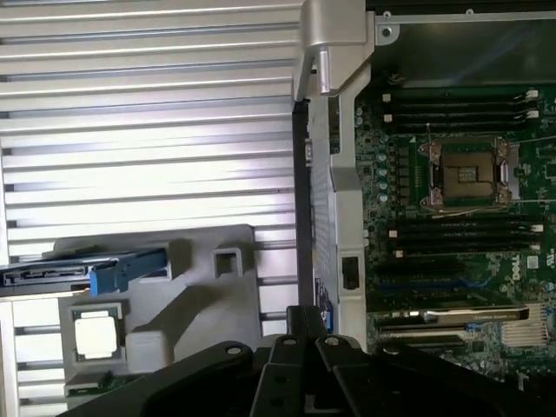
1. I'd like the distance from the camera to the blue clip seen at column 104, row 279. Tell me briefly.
Somewhere near 22 centimeters.
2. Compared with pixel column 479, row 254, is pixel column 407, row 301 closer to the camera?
Yes.
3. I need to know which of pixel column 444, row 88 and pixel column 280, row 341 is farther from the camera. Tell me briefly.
Pixel column 444, row 88 is further away.
